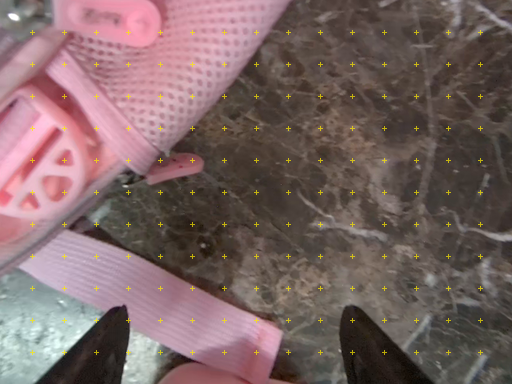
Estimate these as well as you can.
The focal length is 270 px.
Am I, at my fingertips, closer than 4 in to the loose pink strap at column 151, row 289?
Yes.
